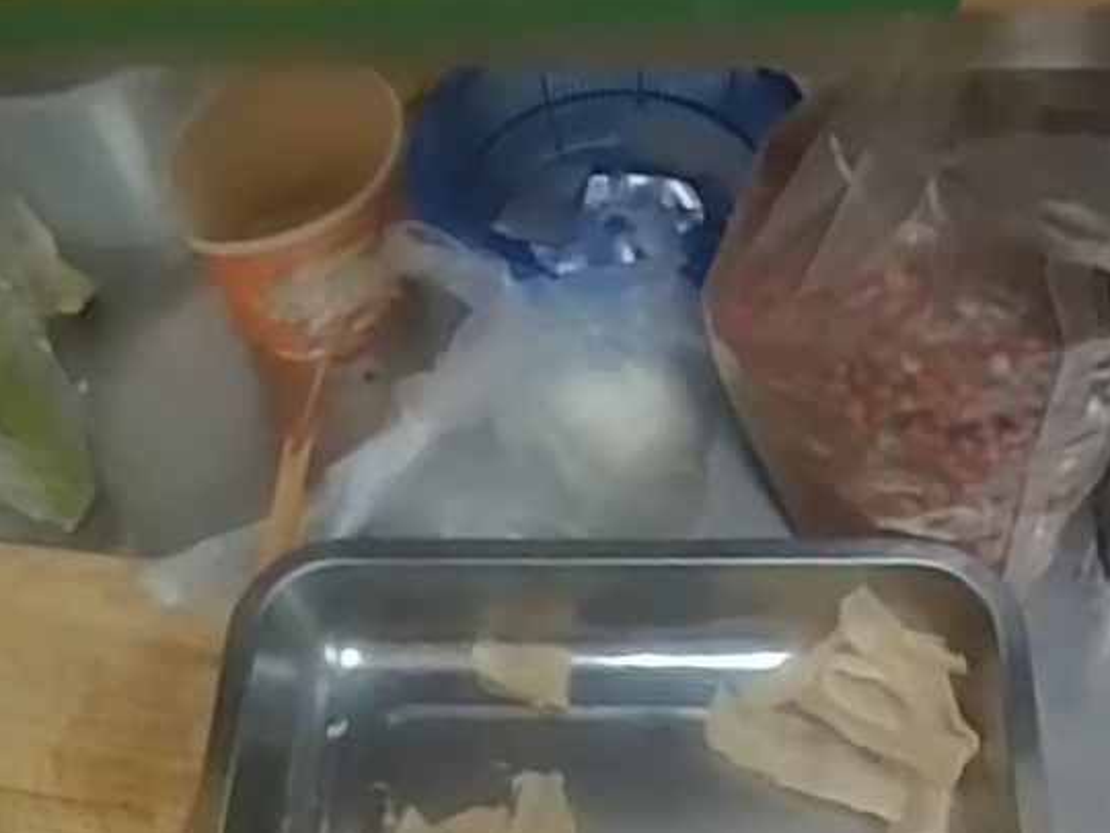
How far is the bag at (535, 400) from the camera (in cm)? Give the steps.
Edge pixels: (321, 480), (707, 480)
Real size ≈ 16.2 cm
Apparent size = 707 - 321 = 386 px
Focal length ≈ 1440 px
Depth = focal length × real size / apparent size = 1440 × 16.2 / 386 = 60.4 cm
